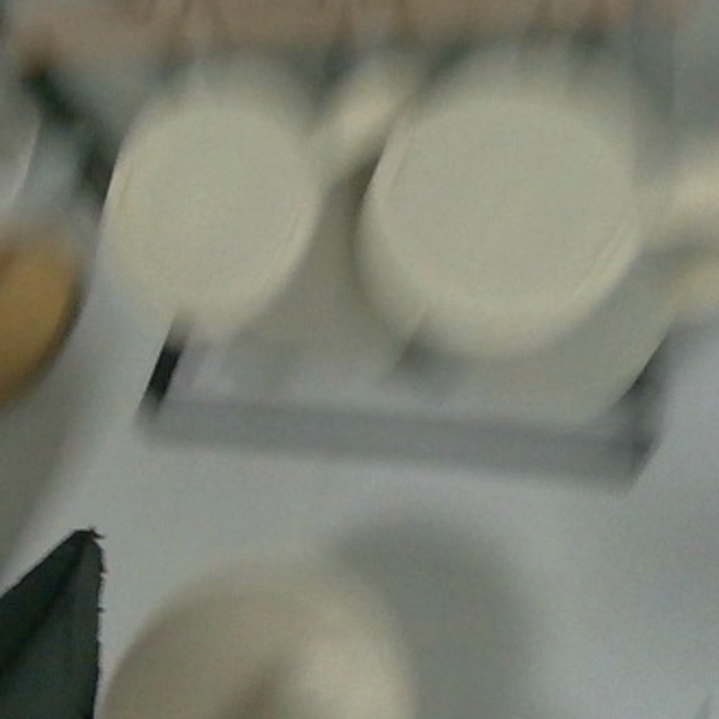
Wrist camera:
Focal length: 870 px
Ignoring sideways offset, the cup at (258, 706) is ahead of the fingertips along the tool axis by 0.103 metres.
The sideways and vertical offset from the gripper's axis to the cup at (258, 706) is 0.032 metres left and 0.167 metres down.
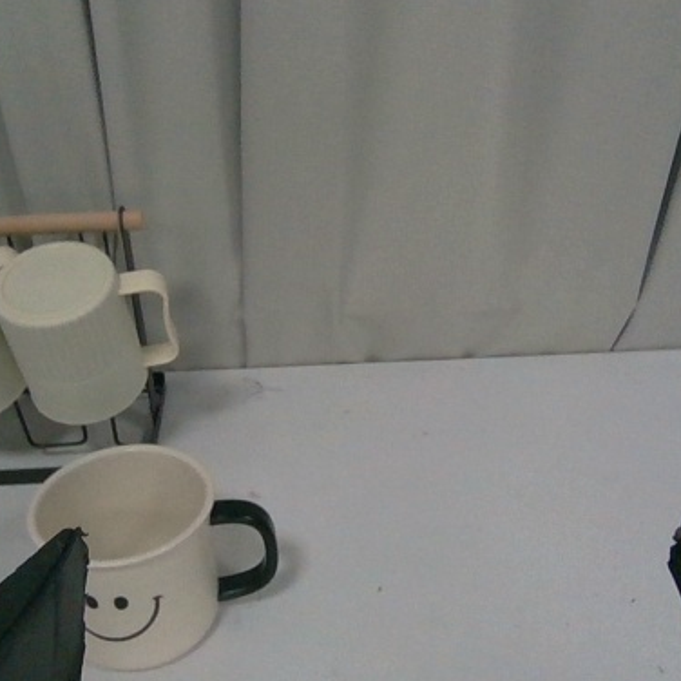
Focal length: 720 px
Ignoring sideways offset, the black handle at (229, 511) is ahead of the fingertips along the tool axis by 0.216 metres.
